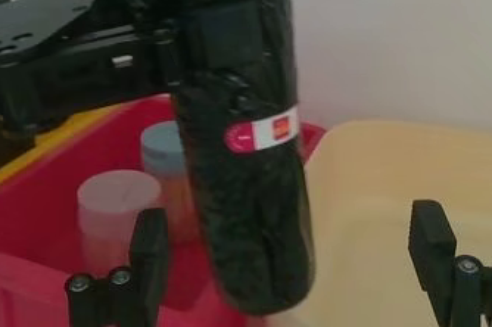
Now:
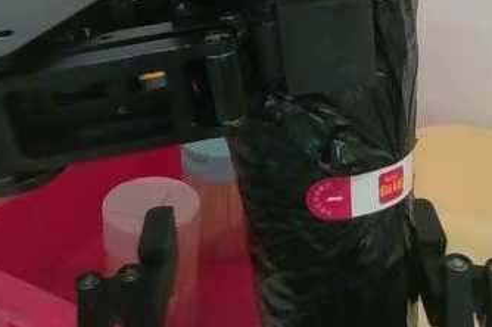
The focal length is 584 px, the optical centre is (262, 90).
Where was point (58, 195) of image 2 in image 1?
[34, 193]
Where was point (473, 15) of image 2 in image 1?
[387, 25]
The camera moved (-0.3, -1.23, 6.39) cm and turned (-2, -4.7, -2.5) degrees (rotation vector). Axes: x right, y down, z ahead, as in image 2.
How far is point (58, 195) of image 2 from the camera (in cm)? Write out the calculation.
Same point in image 1: (34, 193)
Lens distortion: small
Corrected for the turn = (34, 193) rotated by (2, 4.7, 2.5) degrees = (85, 161)
Disparity in y = 161 - 195 = -34 px
Pixels from centre = 161 - 90 = 71 px
Depth = (focal length · move down - pixels from centre · move ahead) / disparity = (584 · (-1.23) - 71 · 6.39) / (-34) = (-718.32 - 453.69) / (-34) = -1172.01 / (-34) = 34.5 cm
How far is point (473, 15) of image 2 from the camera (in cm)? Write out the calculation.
Same point in image 1: (387, 25)
Lens distortion: small
Corrected for the turn = (387, 25) rotated by (2, 4.7, 2.5) degrees = (442, 9)
Disparity in x = 442 - 473 = -31 px
Pixels from centre = 442 - 262 = 180 px
Depth = (focal length · move right - pixels from centre · move ahead) / disparity = (584 · (-0.3) - 180 · 6.39) / (-31) = (-175.2 - 1150.2) / (-31) = -1325.4 / (-31) = 42.8 cm
